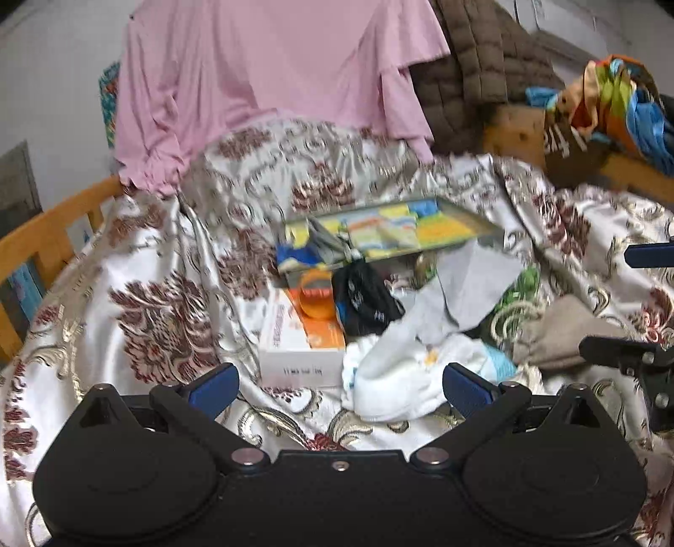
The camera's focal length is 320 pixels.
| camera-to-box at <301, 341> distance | 276 mm |
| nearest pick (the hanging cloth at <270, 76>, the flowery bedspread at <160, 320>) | the flowery bedspread |
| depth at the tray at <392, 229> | 484 mm |
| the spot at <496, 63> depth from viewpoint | 625 mm |
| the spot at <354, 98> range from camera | 1037 mm |
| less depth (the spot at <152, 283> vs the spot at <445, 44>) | the spot at <152, 283> |
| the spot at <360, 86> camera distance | 1010 mm |
